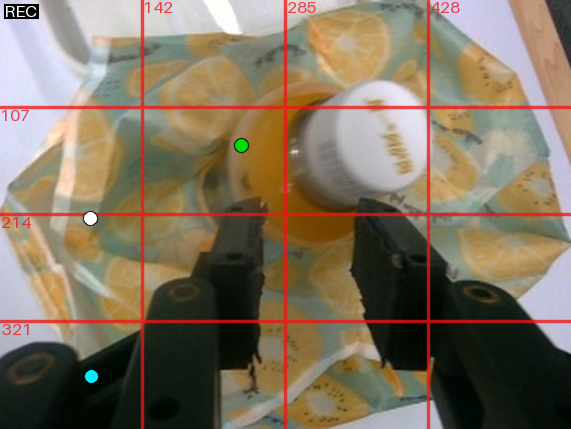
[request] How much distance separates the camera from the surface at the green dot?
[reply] 13.9 centimetres
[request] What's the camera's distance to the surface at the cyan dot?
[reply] 6.2 centimetres
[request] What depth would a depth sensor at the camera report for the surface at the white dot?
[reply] 19.0 centimetres
